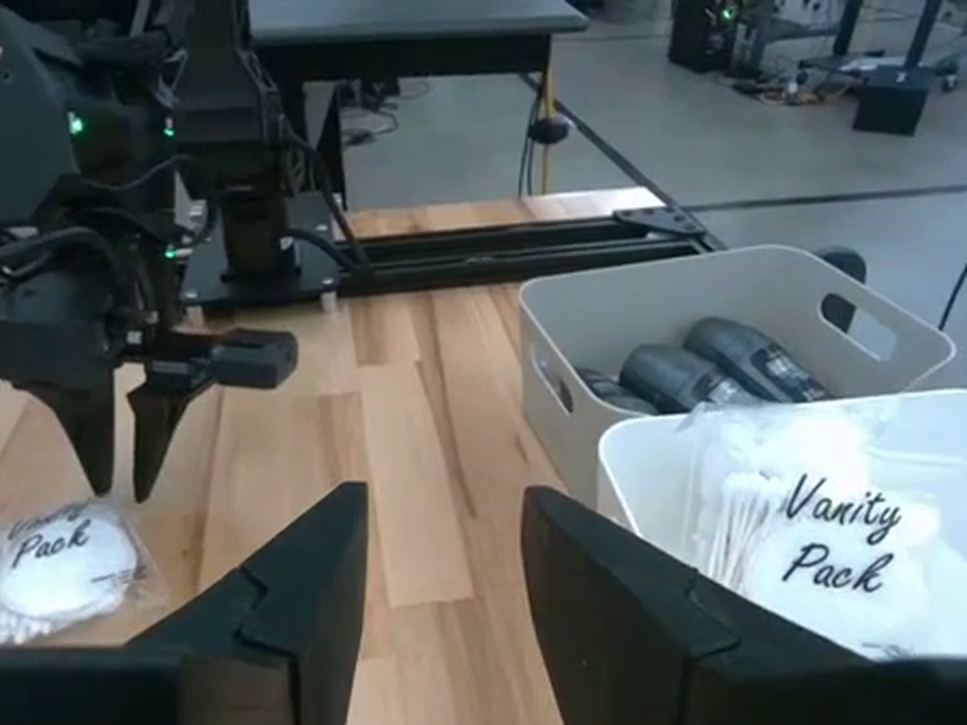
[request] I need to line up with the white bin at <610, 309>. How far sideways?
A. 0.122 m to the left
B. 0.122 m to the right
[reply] B
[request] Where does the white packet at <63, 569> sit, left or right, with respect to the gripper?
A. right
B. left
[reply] B
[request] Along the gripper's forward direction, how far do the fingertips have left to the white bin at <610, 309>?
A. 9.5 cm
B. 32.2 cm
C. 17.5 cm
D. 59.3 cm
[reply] B
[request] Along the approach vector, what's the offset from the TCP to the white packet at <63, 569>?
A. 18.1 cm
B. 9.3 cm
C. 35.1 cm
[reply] A
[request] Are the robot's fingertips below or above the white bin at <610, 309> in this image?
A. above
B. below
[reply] B
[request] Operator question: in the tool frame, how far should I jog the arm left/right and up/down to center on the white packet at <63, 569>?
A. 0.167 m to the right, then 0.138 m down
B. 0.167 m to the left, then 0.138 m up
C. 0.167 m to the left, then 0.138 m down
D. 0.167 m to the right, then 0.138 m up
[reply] C
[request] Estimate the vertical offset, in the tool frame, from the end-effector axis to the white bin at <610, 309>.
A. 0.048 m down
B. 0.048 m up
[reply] A
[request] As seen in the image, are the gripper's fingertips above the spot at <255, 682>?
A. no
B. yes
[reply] B
